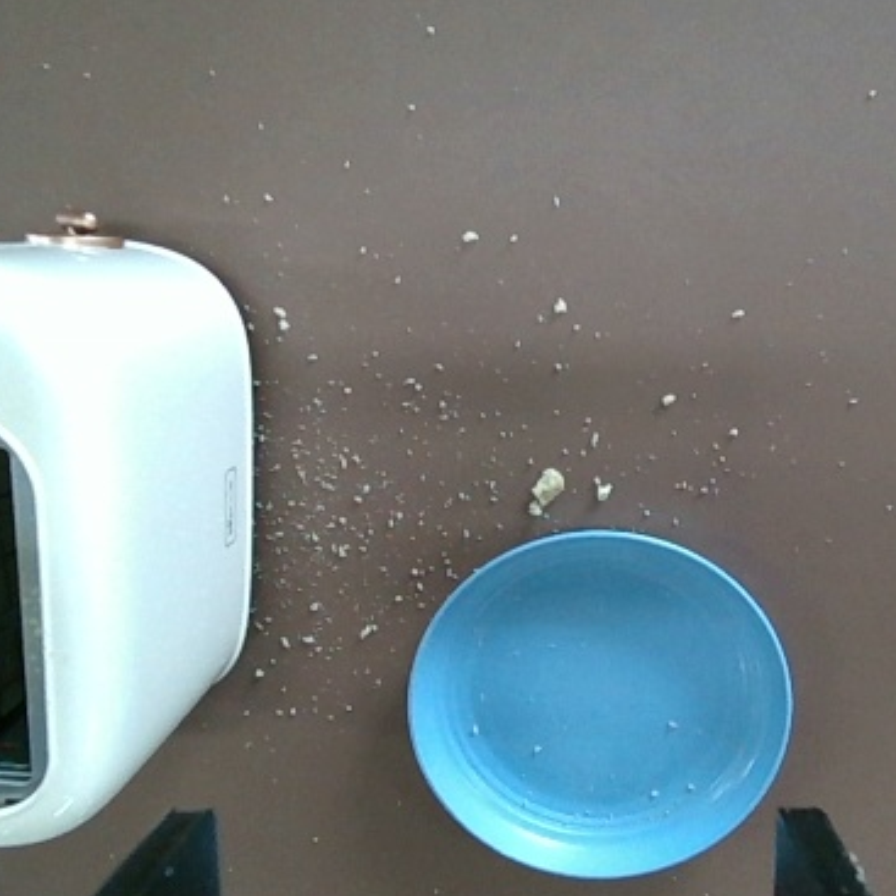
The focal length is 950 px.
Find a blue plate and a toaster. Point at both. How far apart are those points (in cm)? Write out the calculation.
Blue plate: pixel (604, 679), depth ≈ 50.4 cm
Toaster: pixel (50, 386), depth ≈ 31.2 cm
Offset in the image plane ≈ 23.8 cm
Depth offset = 50.4 − 31.2 = 19.2 cm
Total distance = √(offset in the image plane² + depth offset²) = √(23.8² + 19.2²) = 30.6 cm
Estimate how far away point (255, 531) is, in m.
0.492
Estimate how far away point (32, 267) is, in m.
0.333
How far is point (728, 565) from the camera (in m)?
0.492
